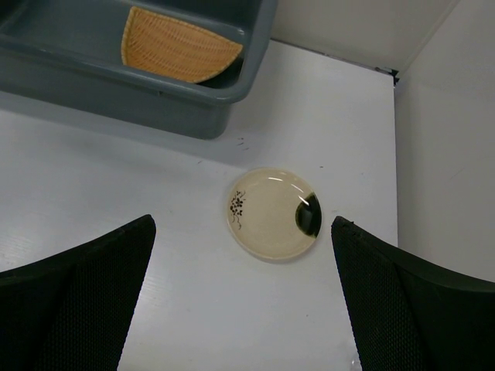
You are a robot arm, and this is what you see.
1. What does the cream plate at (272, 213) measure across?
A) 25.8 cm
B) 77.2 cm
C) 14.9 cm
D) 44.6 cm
C
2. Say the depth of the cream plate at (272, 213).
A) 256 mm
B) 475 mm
B
